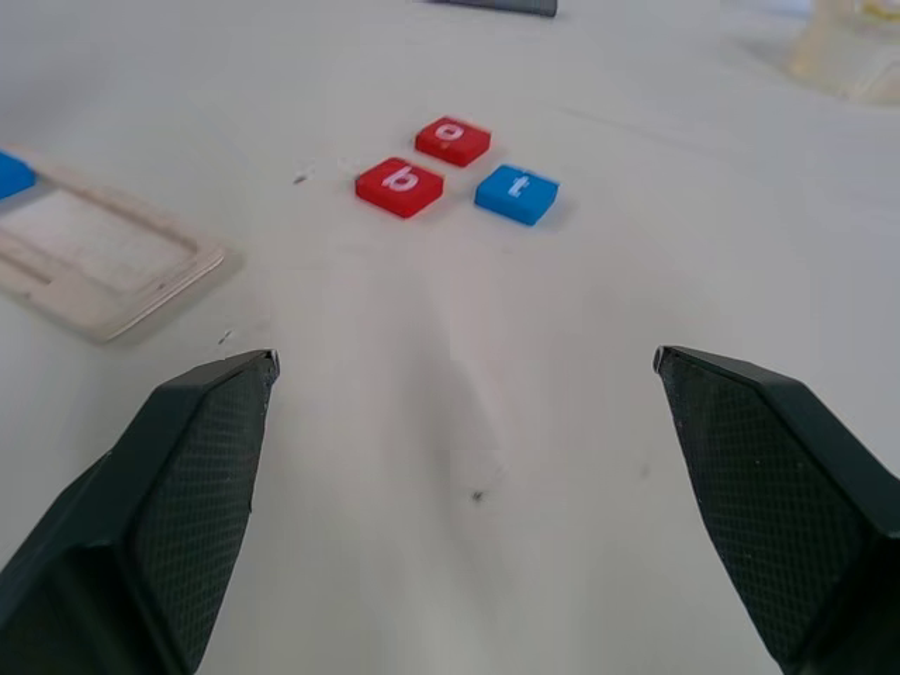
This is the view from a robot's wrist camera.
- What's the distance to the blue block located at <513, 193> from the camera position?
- 26.9 cm, roughly.
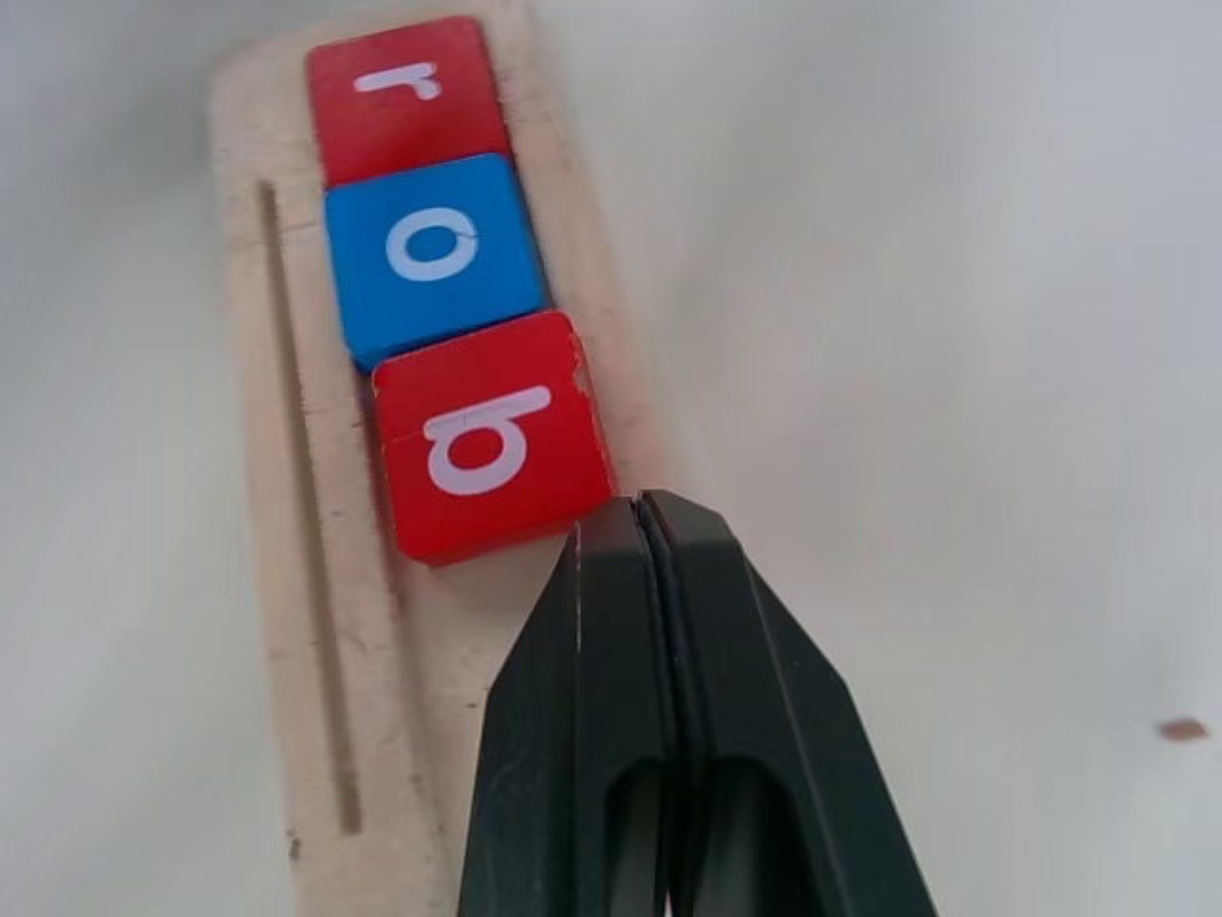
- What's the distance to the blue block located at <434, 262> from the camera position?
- 11.9 cm, roughly.
